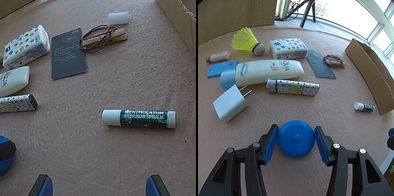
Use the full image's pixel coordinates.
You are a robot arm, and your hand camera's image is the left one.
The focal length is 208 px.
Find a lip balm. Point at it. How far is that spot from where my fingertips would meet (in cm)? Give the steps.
Where the fingertips would meet: pixel (99, 182), depth ≈ 12.9 cm
Lip balm: pixel (138, 118), depth ≈ 18.7 cm
Forward = object depth − fingertip depth = 18.7 − 12.9 = 5.8 cm
Right of the fingertips ≈ 3.6 cm
Down from the fingertips ≈ -4.3 cm
Straight-line distance = √(forward² + right² + down²) = √(5.8² + 3.6² + (-4.3)²) = 8.1 cm
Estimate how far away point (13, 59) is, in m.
0.283
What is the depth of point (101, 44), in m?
0.258
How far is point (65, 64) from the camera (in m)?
0.268
